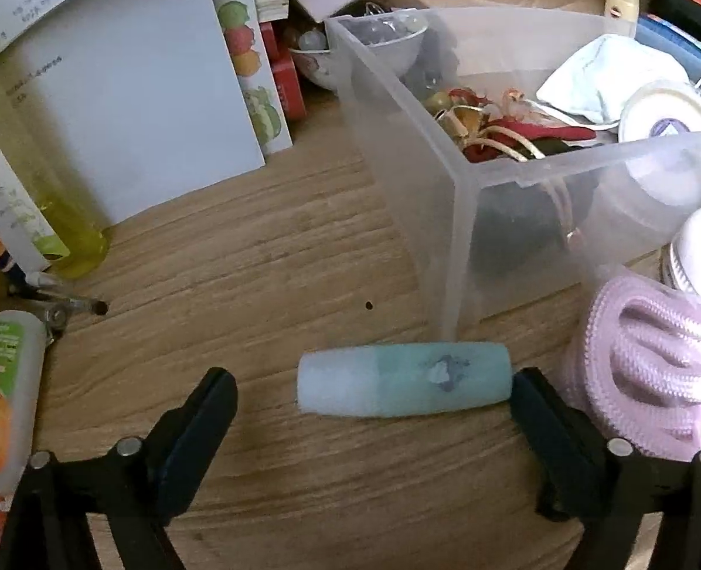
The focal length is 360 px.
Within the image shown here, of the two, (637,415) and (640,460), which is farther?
(637,415)

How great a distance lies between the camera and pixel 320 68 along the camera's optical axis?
210 mm

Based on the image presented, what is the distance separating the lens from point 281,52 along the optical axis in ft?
0.609

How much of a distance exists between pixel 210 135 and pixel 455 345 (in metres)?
0.176

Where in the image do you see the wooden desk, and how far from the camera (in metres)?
(286, 257), 0.166 metres

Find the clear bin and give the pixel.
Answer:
[496, 187]

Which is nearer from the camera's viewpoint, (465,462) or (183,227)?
(465,462)

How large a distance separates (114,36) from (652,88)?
0.279 m

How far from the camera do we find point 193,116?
0.577 ft

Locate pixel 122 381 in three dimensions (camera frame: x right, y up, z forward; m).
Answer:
(-0.107, -0.046, 0.140)

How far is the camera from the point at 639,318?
0.329 feet

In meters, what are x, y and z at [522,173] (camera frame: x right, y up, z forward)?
(0.036, 0.023, 0.067)

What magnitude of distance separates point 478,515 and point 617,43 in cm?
26.8

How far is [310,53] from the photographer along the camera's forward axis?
0.197 m

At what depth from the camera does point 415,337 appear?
0.132 metres

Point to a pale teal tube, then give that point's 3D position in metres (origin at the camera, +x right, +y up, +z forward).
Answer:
(403,379), at (0.016, -0.030, 0.110)

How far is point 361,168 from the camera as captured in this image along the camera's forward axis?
19.5 cm

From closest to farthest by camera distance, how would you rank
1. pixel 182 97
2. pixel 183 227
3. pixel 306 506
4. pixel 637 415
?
pixel 637 415 < pixel 306 506 < pixel 182 97 < pixel 183 227

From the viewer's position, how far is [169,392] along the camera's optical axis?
0.134m

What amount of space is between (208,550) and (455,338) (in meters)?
0.121
